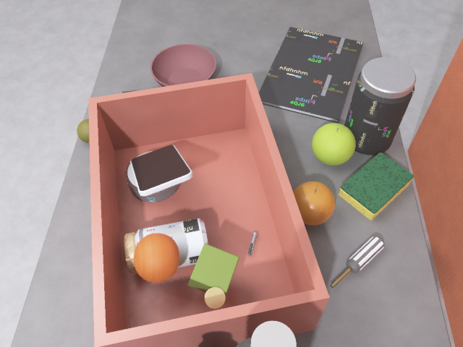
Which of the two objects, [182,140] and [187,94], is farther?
[182,140]

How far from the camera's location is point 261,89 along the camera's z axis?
85.1cm

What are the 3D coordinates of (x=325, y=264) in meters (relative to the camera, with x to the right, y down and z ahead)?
(0.138, 0.133, 0.648)

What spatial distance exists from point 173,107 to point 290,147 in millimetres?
215

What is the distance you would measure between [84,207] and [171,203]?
14.0cm

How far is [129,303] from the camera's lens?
616mm

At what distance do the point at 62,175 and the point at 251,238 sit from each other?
1035 mm

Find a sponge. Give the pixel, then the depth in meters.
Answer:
(375, 185), 0.696 meters

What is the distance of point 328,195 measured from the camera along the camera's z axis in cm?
65.0

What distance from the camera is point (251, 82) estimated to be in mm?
703

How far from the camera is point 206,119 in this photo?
762 millimetres

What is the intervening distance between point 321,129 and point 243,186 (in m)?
0.158

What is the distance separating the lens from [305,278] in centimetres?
54.0

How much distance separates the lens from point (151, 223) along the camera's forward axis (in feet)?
2.261

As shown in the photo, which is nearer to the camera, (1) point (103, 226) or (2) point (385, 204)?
(1) point (103, 226)

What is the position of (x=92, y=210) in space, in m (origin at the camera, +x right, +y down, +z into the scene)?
(-0.177, 0.048, 0.568)

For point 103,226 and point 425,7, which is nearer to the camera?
point 103,226

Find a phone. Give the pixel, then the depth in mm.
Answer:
(160, 170), 628 mm

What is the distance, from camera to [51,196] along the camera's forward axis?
4.783 feet
